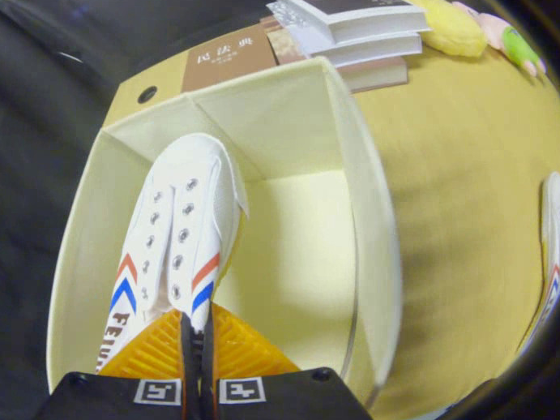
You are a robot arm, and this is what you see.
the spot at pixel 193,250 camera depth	125 mm
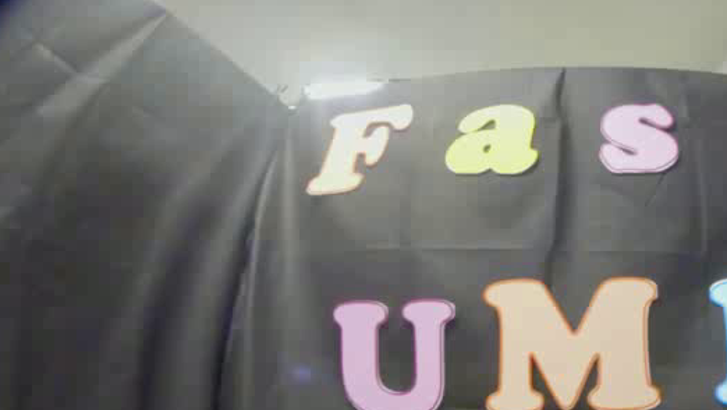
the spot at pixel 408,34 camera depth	1929 mm
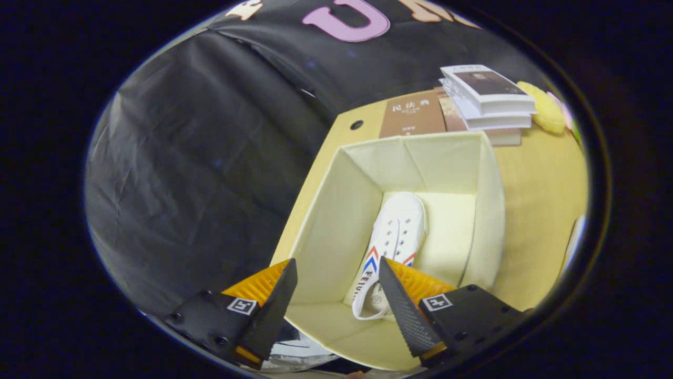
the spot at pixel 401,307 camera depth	79 mm
